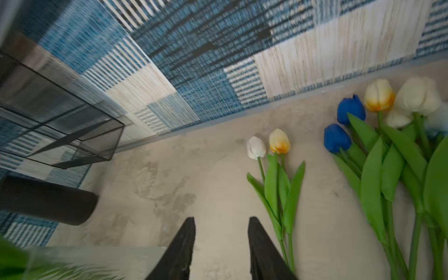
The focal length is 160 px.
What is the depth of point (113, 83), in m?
0.426
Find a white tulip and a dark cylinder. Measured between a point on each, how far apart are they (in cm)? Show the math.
White tulip: pixel (255, 145), depth ≈ 30.9 cm
Dark cylinder: pixel (64, 204), depth ≈ 46.0 cm
Difference in the image plane ≈ 55.2 cm
Depth difference = 46.0 − 30.9 = 15.1 cm
Total distance = √(difference in the image plane² + depth difference²) = √(55.2² + 15.1²) = 57.2 cm
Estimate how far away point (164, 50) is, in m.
0.336
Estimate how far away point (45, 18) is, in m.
0.309
